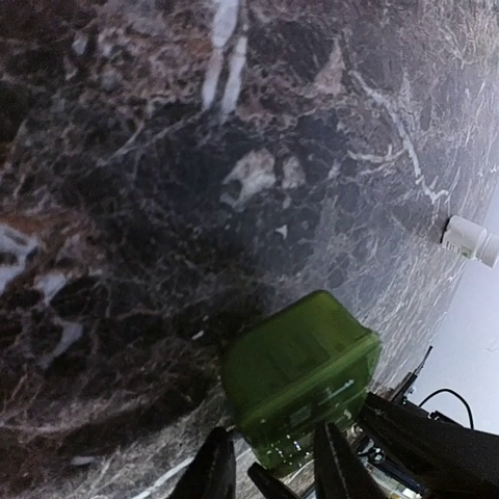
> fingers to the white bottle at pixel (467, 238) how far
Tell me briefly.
The white bottle at pixel (467, 238) is located 23.9 cm from the end effector's fingertips.
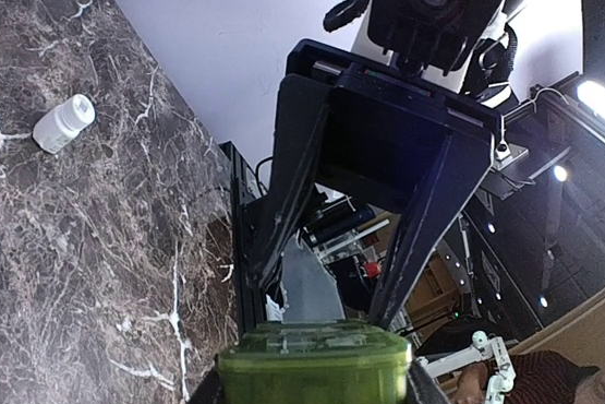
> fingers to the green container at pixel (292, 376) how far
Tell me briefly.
The green container at pixel (292, 376) is located 3.1 cm from the end effector's fingertips.
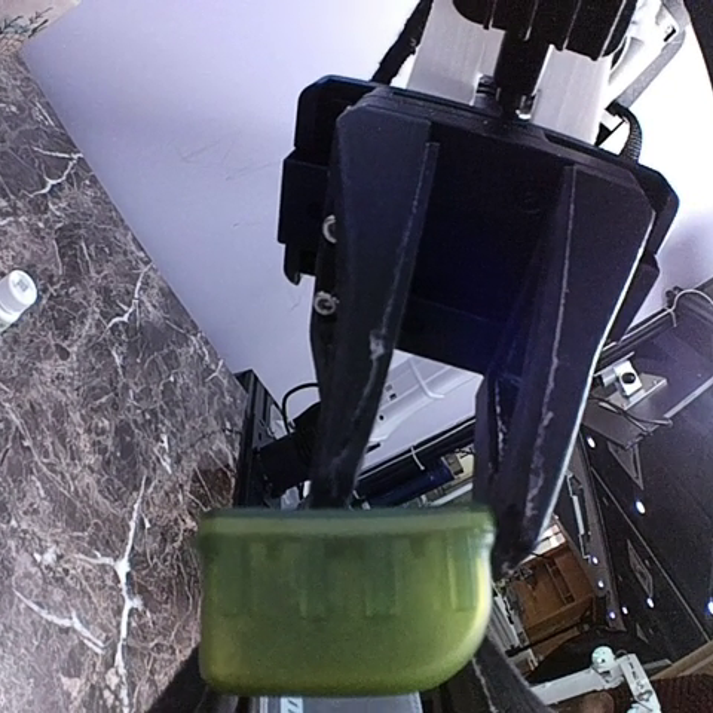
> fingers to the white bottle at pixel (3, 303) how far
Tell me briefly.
The white bottle at pixel (3, 303) is located 29.4 cm from the end effector's fingertips.
